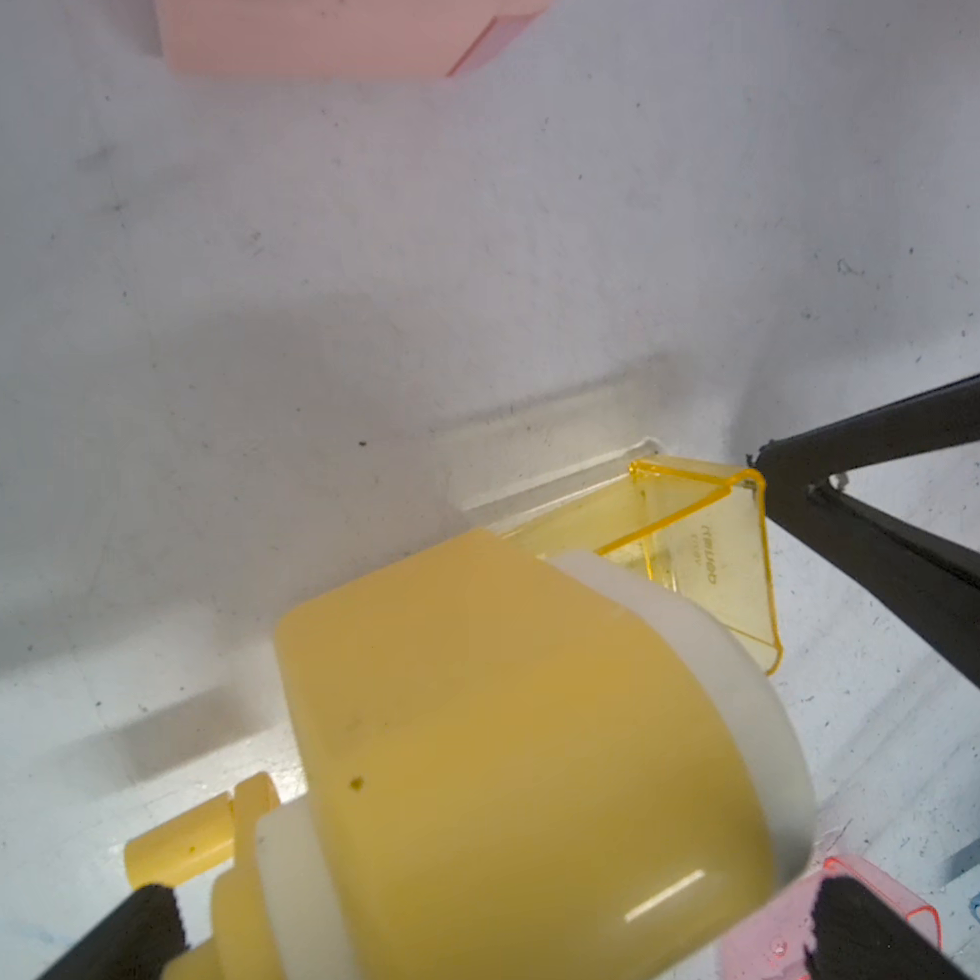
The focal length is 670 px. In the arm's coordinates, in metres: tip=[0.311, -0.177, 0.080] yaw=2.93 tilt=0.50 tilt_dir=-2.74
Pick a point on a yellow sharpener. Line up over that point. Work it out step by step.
Yellow sharpener: pixel (515, 819)
Going straight down, the gripper lands at: (460, 906)
Error right in the picture ~ 0.000 m
Error up in the picture ~ 0.022 m
Picture right, in the arm's axes = (cos(yaw), sin(yaw)) = (cos(2.93), sin(2.93)) = (-0.978, 0.210)
Picture up, in the arm's axes = (-sin(yaw), cos(yaw)) = (-0.210, -0.978)
Move = error right * picture right + error up * picture up = 0.000 * (-0.978, 0.210) + 0.022 * (-0.210, -0.978) = (-0.005, -0.022) m
New position = tip + move = (0.311, -0.177) + (-0.005, -0.022) = (0.306, -0.199) m
Distance to move = sqrt((-0.005)**2 + (-0.022)**2) = 0.023 m
Already lined up (within 0.02 m)? 0.023 >= 0.02, so no
